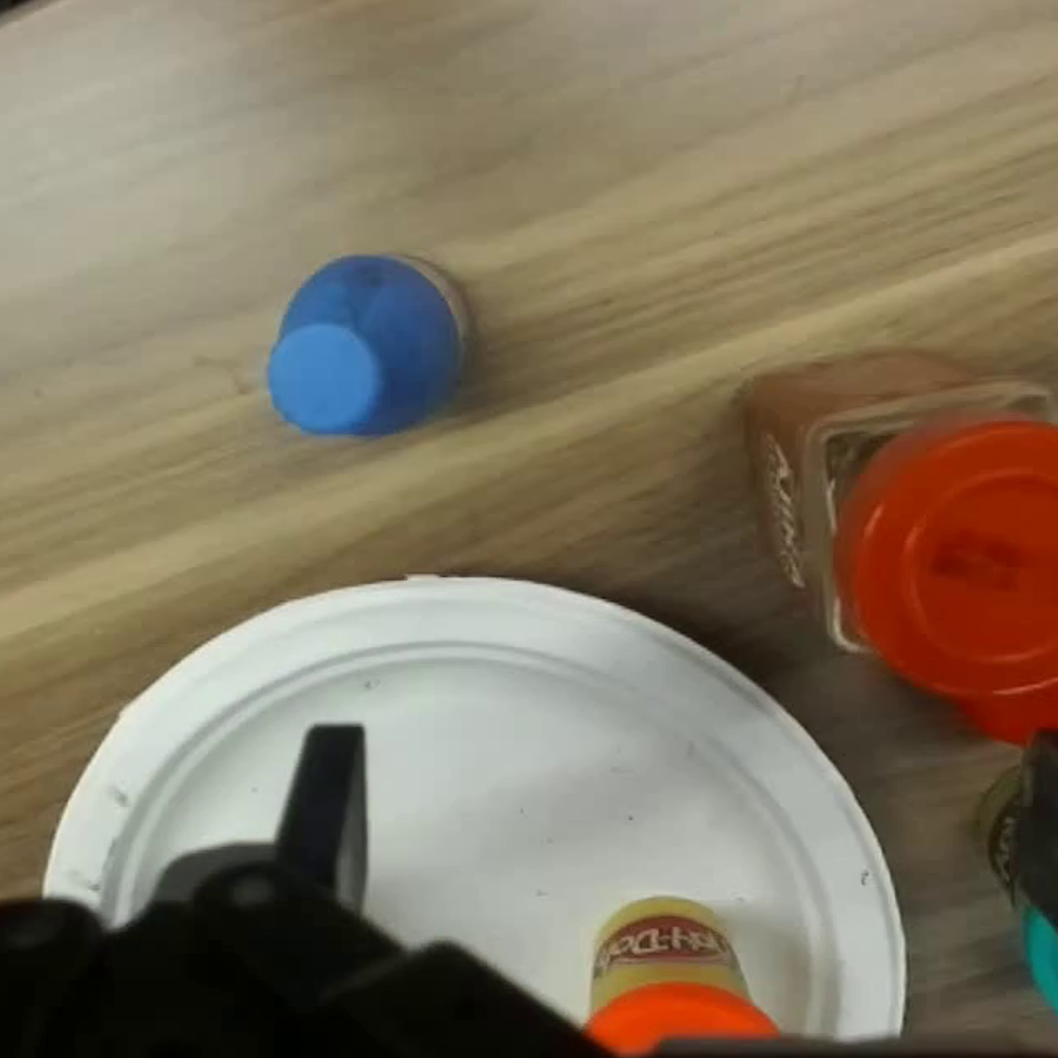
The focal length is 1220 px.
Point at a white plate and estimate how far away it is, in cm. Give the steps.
Position in the image: (598, 774)
Endpoints: (125, 712), (886, 870)
Span in the image = √((886 - 125)² + (870 - 712)²) = 777 px
Physical span ≈ 18.5 cm
Distance from the camera = focal length × physical span / span in the image = 1220 × 18.5 / 777 = 29.0 cm
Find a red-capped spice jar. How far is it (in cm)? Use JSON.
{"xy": [960, 538], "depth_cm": 18.1}
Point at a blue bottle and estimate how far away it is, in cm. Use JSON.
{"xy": [368, 350], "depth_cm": 17.6}
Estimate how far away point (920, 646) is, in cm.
18.7
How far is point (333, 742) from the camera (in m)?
0.148
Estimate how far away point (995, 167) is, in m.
0.264
